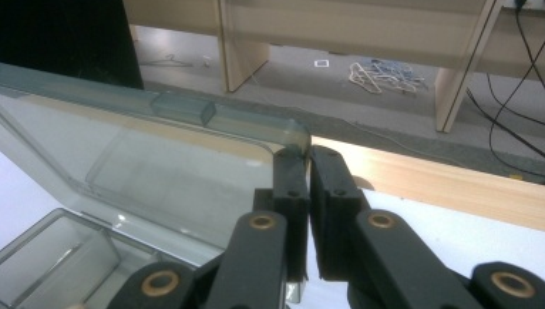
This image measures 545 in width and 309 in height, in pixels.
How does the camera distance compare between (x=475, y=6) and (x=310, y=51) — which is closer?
(x=475, y=6)

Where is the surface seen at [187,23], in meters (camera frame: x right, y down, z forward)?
(-0.461, -0.708, 1.663)

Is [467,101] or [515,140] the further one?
[467,101]

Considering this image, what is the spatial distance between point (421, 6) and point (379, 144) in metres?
0.605

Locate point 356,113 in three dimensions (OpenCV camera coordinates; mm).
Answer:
(451, -222, 1653)

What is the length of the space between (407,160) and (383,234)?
345 mm

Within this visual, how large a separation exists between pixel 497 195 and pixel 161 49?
2.460 meters

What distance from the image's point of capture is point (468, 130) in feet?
4.990

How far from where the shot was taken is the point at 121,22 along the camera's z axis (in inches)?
47.75

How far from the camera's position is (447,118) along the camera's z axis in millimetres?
1483

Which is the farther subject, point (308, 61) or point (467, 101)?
point (308, 61)

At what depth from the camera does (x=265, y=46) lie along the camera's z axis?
207.3cm

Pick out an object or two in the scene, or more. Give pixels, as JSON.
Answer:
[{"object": "lid", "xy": [189, 157]}]

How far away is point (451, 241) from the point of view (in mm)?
260

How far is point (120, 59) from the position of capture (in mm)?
1286

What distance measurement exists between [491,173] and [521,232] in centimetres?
123.6

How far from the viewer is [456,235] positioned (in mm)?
265

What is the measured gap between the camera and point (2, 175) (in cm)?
32.9
